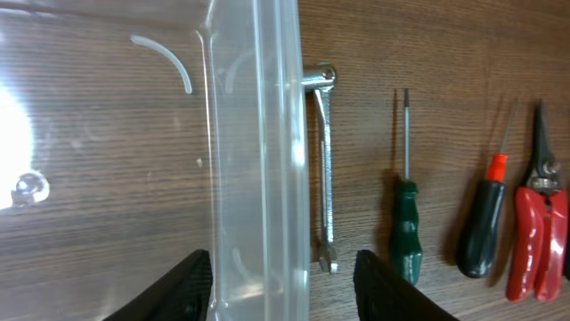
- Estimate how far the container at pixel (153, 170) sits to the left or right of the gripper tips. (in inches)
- 2.8 inches to the left
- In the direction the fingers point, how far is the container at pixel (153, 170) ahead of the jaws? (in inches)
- Around 2.6 inches
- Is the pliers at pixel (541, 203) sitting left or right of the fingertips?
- Right
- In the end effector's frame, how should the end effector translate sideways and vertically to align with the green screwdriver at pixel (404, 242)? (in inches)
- 3.2 inches to the right / 2.4 inches down
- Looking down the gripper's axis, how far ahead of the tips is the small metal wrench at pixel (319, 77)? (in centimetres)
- Around 10.1 centimetres
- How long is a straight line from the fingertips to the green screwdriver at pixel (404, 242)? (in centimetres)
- Around 12.9 centimetres
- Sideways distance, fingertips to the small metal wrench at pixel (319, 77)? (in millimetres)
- 20 millimetres to the right
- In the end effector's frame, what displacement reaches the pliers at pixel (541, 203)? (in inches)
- 8.3 inches to the right / 2.5 inches down / 5.0 inches forward
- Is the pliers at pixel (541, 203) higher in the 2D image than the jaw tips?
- Yes
